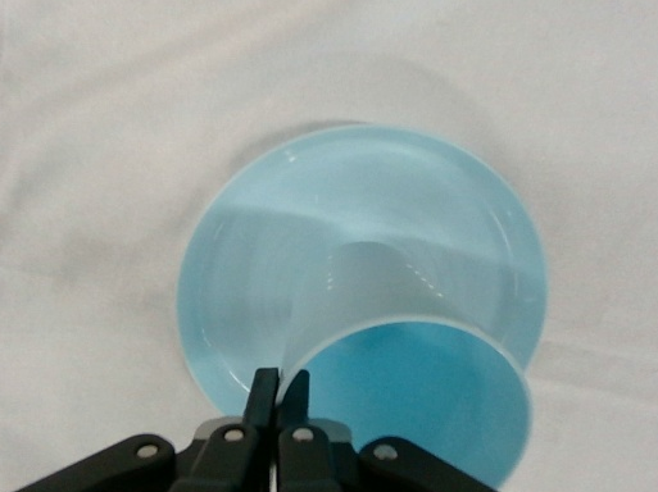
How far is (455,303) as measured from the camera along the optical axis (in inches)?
10.78

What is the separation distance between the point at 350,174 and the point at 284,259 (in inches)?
2.17

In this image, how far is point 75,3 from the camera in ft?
0.712

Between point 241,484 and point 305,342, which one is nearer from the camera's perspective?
point 241,484

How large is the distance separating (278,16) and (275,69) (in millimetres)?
24

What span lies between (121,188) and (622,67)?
25.6 cm

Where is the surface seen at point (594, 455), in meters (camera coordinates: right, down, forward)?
(0.165, 0.130, 0.317)

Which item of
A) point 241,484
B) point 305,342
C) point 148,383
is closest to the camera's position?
point 241,484

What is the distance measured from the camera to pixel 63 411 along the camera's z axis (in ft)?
0.915

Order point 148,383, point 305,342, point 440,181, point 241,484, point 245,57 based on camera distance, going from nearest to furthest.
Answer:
point 241,484 < point 305,342 < point 245,57 < point 440,181 < point 148,383

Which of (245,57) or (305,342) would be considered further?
(245,57)

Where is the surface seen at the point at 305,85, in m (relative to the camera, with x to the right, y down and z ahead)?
(-0.011, -0.077, 0.236)

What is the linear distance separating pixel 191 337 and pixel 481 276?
16.0 cm

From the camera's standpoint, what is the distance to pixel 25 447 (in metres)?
0.284

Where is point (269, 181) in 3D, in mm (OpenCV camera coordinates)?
(-29, -32, 245)

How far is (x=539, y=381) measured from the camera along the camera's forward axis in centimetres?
29.8

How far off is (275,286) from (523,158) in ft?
0.473

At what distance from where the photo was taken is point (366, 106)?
24.1 centimetres

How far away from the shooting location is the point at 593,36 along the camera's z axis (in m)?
0.240

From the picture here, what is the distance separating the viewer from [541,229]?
26.9cm

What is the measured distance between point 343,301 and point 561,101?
16.2 cm

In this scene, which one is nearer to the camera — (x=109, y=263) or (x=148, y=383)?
(x=109, y=263)

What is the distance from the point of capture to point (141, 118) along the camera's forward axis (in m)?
0.234
